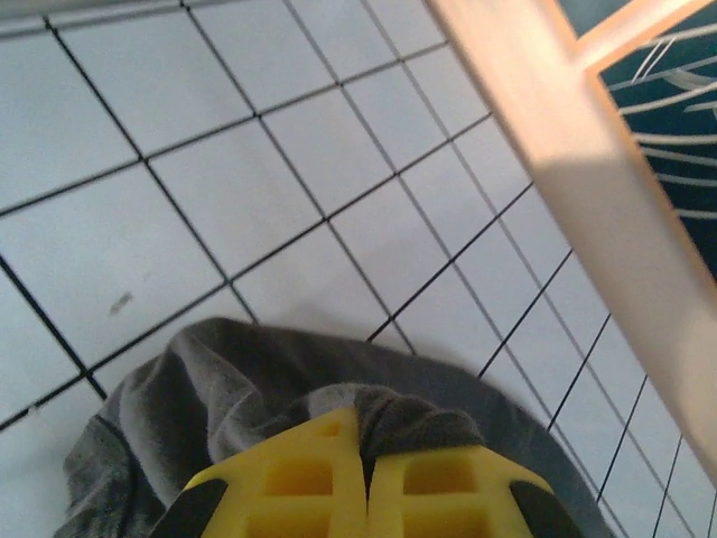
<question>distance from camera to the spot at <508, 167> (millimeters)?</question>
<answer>Depth: 530 mm.</answer>
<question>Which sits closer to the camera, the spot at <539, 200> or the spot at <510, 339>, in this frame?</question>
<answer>The spot at <510, 339> is closer.</answer>
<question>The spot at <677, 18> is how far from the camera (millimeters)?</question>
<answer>I'd say 407 mm.</answer>
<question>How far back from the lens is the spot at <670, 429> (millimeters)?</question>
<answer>Somewhere near 580 mm.</answer>
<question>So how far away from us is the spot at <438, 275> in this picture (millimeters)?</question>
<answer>The camera is 419 mm from the spot at <438, 275>.</answer>
